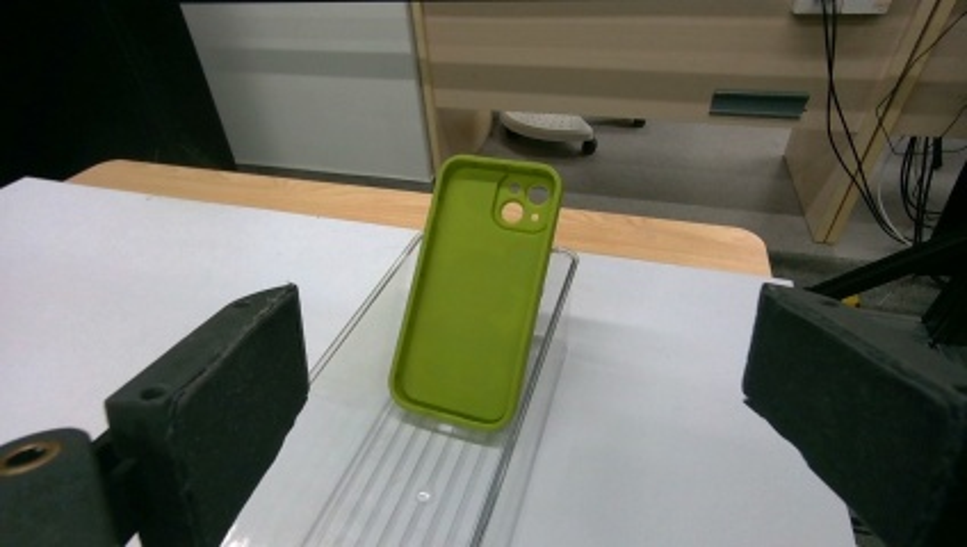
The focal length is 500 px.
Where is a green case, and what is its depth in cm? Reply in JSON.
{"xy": [491, 222], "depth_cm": 29.9}
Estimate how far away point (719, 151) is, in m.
1.900
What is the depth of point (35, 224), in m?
0.497
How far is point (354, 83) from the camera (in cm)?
153.2
